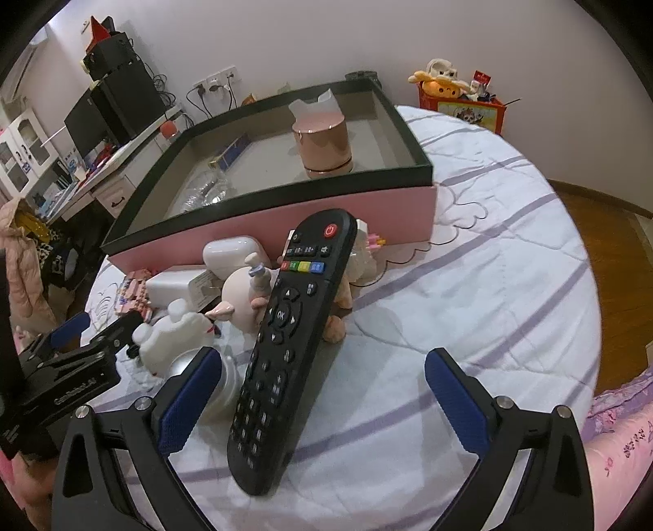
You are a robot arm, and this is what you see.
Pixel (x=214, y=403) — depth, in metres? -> About 0.107 metres
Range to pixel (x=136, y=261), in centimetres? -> About 18.0 centimetres
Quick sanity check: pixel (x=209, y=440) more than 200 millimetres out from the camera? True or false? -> False
